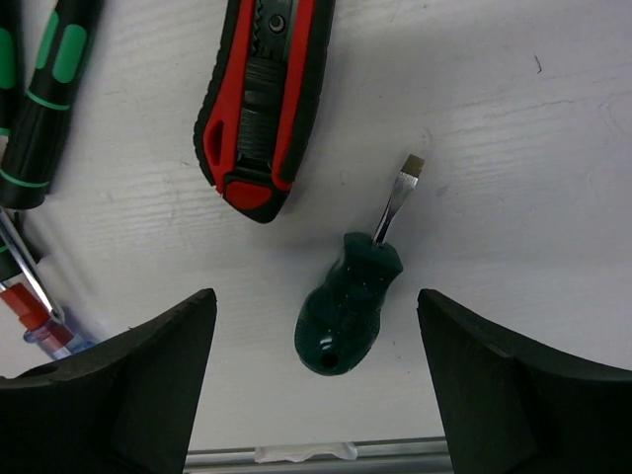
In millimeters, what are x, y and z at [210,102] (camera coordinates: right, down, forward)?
(-36, -46, 128)

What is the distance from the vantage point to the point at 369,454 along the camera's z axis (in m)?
0.231

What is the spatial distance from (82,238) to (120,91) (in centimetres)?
7.2

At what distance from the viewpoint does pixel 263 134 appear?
0.129m

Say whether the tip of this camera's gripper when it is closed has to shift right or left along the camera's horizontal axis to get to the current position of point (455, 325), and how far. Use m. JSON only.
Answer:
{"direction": "right", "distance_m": 0.040}

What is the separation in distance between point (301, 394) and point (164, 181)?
13.1cm

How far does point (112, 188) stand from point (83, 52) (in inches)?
2.07

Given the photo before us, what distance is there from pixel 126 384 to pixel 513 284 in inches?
5.94

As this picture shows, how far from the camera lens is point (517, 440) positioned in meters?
0.076

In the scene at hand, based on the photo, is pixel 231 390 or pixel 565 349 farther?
pixel 231 390

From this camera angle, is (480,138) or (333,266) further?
(333,266)

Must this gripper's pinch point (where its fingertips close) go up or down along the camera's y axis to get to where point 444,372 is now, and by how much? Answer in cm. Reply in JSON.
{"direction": "down", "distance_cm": 1.8}

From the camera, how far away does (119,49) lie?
0.138 m

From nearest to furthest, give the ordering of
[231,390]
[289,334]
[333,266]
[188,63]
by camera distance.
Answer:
1. [188,63]
2. [333,266]
3. [289,334]
4. [231,390]

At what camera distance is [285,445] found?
23.4cm

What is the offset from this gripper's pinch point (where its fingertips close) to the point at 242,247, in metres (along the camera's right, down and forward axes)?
(-0.032, -0.020, 0.022)

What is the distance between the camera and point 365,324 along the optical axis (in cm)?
15.0

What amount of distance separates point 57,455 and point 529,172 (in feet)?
0.517

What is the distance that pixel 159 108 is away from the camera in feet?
0.480

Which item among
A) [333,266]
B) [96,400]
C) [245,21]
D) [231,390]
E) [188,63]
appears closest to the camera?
[96,400]

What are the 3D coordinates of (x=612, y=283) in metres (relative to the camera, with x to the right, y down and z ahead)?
(0.123, 0.019, 0.162)

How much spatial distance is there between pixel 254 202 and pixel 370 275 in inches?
2.00

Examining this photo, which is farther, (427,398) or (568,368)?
(427,398)

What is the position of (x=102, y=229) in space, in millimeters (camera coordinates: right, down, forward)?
(-98, -5, 174)

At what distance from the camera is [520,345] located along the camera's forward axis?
89mm

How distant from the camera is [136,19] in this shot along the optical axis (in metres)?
0.133

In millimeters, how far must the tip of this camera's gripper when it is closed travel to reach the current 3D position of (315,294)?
12
